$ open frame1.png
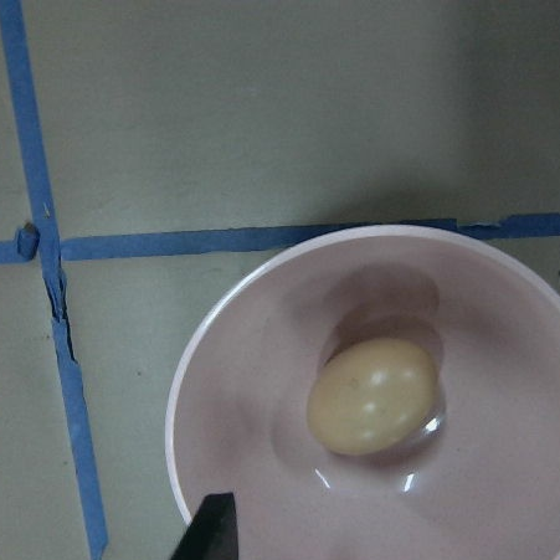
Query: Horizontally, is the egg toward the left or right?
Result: right
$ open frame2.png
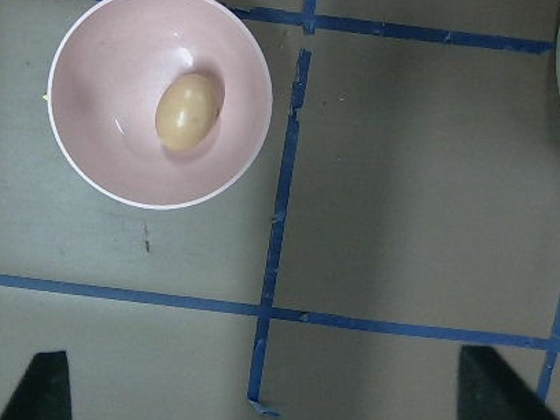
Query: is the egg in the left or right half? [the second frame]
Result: left
